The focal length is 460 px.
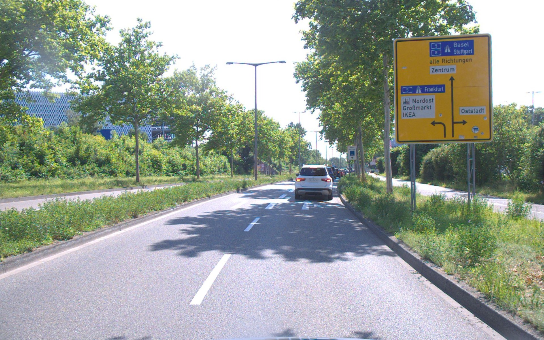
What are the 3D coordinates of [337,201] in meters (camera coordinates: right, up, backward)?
(2.80, -1.52, -21.17)

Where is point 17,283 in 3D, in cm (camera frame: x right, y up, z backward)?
(-337, -144, -596)

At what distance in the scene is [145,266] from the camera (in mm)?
7118

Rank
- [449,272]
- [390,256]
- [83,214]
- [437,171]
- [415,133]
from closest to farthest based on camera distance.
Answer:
1. [449,272]
2. [390,256]
3. [83,214]
4. [415,133]
5. [437,171]

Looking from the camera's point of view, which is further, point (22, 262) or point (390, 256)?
point (390, 256)

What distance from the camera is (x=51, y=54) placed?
18.7 metres

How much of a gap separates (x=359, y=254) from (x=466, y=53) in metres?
8.46

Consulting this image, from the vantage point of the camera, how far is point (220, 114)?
162 feet

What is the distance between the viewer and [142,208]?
12469 millimetres

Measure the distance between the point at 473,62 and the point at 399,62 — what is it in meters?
2.19

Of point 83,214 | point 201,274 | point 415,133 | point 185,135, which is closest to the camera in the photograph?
point 201,274

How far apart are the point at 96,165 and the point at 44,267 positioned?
49029mm

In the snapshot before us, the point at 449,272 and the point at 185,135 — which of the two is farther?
the point at 185,135

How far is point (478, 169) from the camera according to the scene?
31.5m

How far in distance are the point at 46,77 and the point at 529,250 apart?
81.4 feet

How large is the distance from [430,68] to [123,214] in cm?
975

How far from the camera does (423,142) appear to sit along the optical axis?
14048 mm

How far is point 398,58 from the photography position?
46.4 ft

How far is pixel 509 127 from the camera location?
26.6 metres

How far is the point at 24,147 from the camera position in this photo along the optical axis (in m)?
45.8

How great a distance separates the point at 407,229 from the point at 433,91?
5.59 metres

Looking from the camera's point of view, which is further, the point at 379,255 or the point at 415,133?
the point at 415,133

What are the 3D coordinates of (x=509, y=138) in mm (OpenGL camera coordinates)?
(13554, 1604, -26558)
